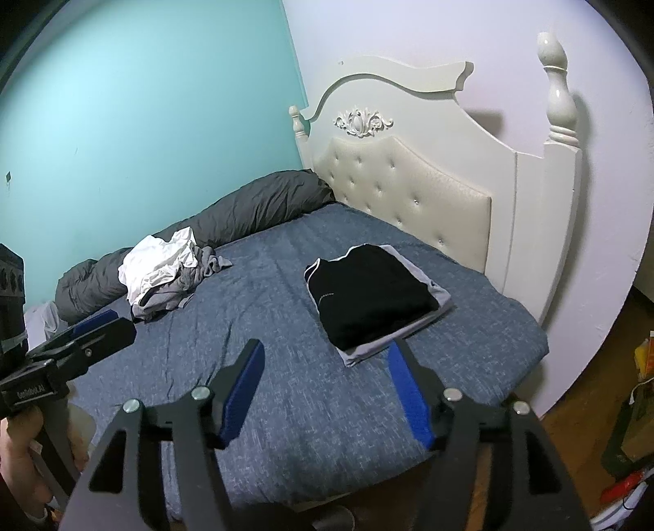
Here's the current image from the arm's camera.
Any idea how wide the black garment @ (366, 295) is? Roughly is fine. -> 22 cm or so.
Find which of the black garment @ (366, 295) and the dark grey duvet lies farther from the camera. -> That's the black garment.
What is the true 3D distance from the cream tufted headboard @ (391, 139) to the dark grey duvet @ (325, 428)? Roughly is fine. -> I get 76 cm.
